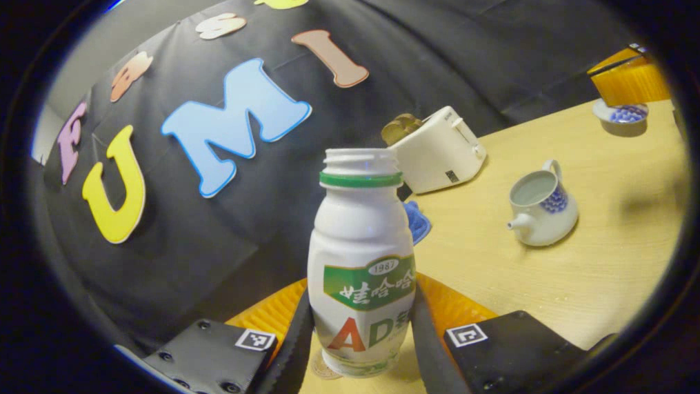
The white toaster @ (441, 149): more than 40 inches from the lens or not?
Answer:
No.
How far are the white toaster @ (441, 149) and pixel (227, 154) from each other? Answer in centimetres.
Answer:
48.4 centimetres.
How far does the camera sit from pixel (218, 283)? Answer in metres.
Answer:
0.445 metres.
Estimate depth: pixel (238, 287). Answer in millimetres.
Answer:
456 millimetres.
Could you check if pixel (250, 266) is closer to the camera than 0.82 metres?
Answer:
Yes.
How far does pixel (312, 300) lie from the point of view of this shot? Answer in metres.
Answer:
0.104 metres.
